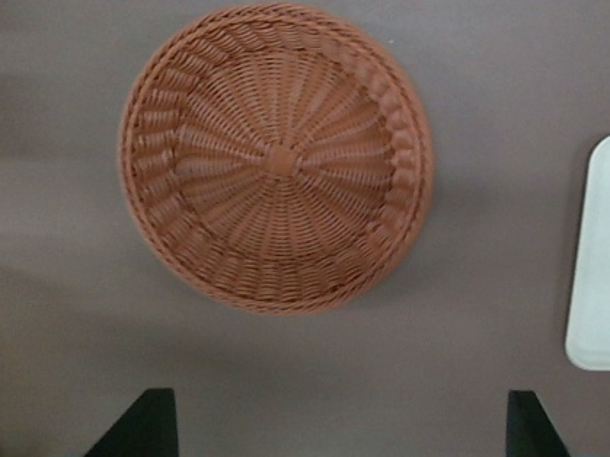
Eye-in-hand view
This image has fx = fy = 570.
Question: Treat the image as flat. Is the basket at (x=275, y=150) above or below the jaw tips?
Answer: Above

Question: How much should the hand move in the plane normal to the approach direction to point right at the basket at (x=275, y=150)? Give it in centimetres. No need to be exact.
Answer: Left: 10 centimetres; up: 5 centimetres

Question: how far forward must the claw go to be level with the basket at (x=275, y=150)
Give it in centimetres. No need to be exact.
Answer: 42 centimetres

